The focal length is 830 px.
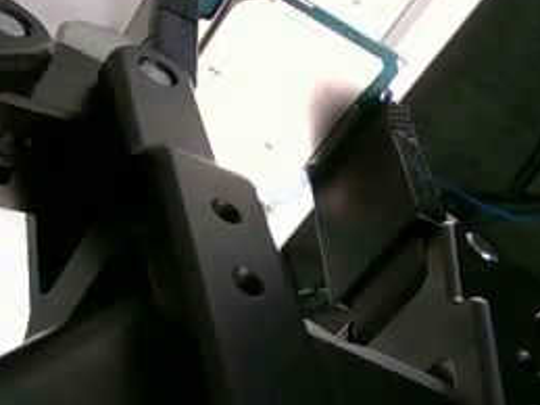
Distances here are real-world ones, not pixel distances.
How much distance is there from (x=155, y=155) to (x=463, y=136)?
1.267m

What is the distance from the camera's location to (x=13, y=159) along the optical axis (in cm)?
10.8

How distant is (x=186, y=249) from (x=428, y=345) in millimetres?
44

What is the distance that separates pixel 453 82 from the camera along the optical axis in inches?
49.70

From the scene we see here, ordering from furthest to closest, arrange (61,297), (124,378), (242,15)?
(242,15)
(61,297)
(124,378)

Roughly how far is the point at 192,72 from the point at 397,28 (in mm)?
193

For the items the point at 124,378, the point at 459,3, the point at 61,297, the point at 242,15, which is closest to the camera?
the point at 124,378

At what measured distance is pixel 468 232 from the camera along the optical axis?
0.132 meters

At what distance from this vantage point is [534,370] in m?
0.101

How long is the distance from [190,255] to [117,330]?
0.033 feet

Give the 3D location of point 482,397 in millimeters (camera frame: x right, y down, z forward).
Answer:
(24, 22, 93)

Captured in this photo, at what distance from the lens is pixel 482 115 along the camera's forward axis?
4.259 ft

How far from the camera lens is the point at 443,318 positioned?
112mm

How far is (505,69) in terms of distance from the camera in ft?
4.131

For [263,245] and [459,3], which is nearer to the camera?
[263,245]

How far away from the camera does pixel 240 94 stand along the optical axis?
153mm

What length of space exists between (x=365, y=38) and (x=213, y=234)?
77 mm

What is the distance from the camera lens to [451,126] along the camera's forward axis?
130.4cm

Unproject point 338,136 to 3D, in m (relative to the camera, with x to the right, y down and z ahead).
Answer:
(0.013, -0.013, 0.161)

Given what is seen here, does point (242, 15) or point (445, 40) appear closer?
point (242, 15)

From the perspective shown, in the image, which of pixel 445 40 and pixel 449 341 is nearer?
pixel 449 341

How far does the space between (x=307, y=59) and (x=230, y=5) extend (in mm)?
18

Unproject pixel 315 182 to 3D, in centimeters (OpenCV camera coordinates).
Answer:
(0.9, -0.4, 16.4)
